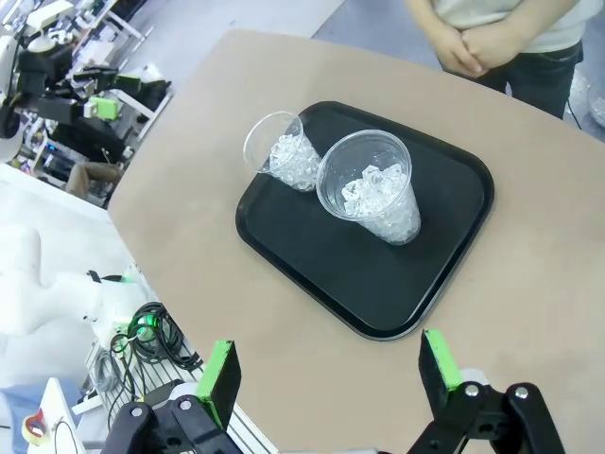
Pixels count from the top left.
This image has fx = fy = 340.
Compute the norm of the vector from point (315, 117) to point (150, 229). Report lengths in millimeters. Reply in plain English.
The Euclidean distance from point (315, 117) to point (150, 229) measures 476 mm.
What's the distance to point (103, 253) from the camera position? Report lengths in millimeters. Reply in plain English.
The range from the camera to point (103, 253) is 1665 mm.
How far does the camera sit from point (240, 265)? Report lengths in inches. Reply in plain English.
From the viewpoint of this photo, point (240, 265) is 22.3 in away.
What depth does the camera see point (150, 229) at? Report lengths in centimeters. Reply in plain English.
Point (150, 229) lies at roughly 77.8 cm from the camera.
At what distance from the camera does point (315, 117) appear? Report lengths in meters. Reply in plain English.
Looking through the camera, point (315, 117) is about 0.560 m away.
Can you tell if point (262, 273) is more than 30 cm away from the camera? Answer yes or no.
yes
